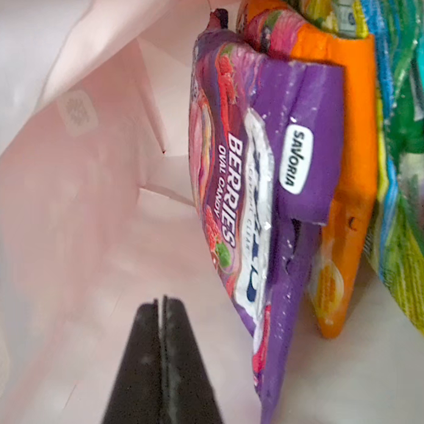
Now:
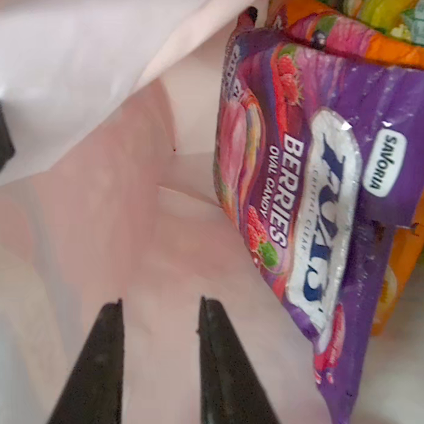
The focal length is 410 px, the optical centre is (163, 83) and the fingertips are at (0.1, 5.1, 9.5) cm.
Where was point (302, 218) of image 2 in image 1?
[245, 218]
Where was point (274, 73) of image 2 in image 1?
[217, 73]
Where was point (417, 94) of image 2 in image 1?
[318, 88]
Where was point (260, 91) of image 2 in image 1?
[209, 91]
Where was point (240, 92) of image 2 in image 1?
[197, 93]
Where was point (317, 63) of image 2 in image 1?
[244, 61]
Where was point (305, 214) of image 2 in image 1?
[247, 213]
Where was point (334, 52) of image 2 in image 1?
[264, 48]
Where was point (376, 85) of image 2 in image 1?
[282, 80]
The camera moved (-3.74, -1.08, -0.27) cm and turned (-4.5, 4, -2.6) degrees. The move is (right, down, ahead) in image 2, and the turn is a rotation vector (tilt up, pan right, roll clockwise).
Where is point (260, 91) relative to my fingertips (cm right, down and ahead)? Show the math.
Same point in image 1: (209, 91)
Lens distortion: small
With the camera's turn undone = (209, 91) rotated by (4.5, -4, 2.6) degrees = (181, 60)
Shift in x = 181 − 260 = -79 px
Pixels from centre = 181 − 163 = 18 px
Depth = (focal length × move right − pixels from centre × move ahead) / shift = (410 × (-3.74) − 18 × (-0.27)) / (-79) = (-1533.4 − (-4.86)) / (-79) = -1528.54 / (-79) = 19.3 cm
Right of the camera = (x − centre x) × depth / focal length = (260 − 163) × 19.3 / 410 = 4.6 cm
Down from the camera = (y − centre y) × depth / focal length = (91 − 83) × 19.3 / 410 = 0.4 cm
From the fingertips = (right, down, depth) − fingertips = (4.6, 0.4, 19.3) − (0.1, 5.1, 9.5) = (4.5, -4.7, 9.8) cm
Between the fingers? no
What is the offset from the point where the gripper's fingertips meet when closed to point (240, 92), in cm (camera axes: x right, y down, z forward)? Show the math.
Same point in image 1: (197, 93)
Lens distortion: small
With the camera's turn undone = (197, 93) rotated by (4.5, -4, 2.6) degrees = (169, 62)
Shift in x = 169 − 240 = -71 px
Pixels from centre = 169 − 163 = 6 px
Depth = (focal length × move right − pixels from centre × move ahead) / shift = (410 × (-3.74) − 6 × (-0.27)) / (-71) = (-1533.4 − (-1.62)) / (-71) = -1531.78 / (-71) = 21.6 cm
Right of the camera = (x − centre x) × depth / focal length = (240 − 163) × 21.6 / 410 = 4.1 cm
Down from the camera = (y − centre y) × depth / focal length = (92 − 83) × 21.6 / 410 = 0.5 cm
From the fingertips = (right, down, depth) − fingertips = (4.1, 0.5, 21.6) − (0.1, 5.1, 9.5) = (4.0, -4.6, 12.1) cm
Between the fingers? no
